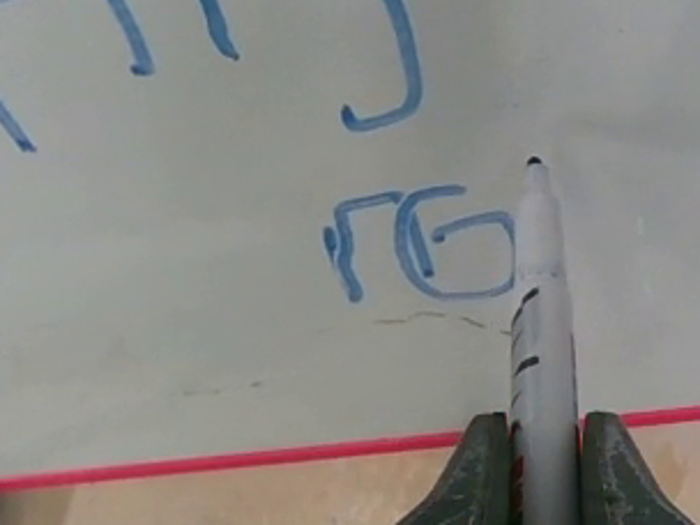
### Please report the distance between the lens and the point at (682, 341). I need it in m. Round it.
0.23

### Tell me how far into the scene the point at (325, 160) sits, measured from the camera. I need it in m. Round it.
0.21

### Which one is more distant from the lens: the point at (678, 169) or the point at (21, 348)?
point at (21, 348)

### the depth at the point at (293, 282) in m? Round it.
0.23

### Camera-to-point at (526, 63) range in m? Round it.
0.19

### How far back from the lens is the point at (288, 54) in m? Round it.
0.19

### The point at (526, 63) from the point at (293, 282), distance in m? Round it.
0.07

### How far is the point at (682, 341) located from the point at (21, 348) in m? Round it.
0.15

